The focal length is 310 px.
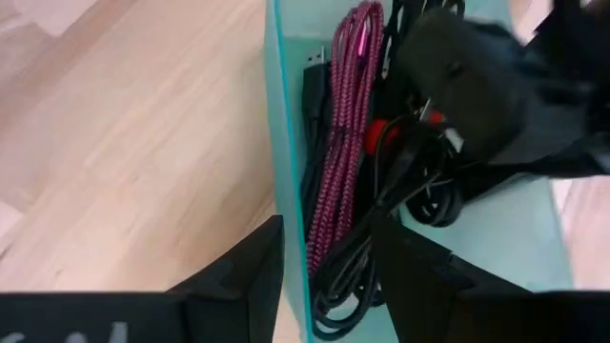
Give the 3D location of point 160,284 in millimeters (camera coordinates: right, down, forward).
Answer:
(-76, 58, 162)

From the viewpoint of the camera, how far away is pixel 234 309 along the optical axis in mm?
48

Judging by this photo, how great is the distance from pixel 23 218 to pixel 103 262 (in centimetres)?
4.2

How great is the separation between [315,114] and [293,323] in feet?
0.399

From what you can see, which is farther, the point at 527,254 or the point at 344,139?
the point at 527,254

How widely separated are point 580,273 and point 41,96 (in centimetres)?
39.4

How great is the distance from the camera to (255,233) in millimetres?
87

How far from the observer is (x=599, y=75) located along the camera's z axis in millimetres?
109

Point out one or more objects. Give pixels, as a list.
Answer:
- purple-magenta cable [348, 105]
- red tie [378, 128]

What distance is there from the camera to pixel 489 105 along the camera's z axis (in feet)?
0.279

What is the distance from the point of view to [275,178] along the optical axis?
183 mm

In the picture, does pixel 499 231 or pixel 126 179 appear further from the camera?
pixel 499 231

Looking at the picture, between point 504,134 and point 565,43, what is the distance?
71 mm

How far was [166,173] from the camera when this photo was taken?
0.168m

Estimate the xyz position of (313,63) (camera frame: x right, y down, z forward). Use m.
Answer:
(0.006, -0.068, 0.190)

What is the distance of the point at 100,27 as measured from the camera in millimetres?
166

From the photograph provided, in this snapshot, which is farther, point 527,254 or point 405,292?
point 527,254

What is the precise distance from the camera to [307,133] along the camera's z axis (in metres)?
0.178
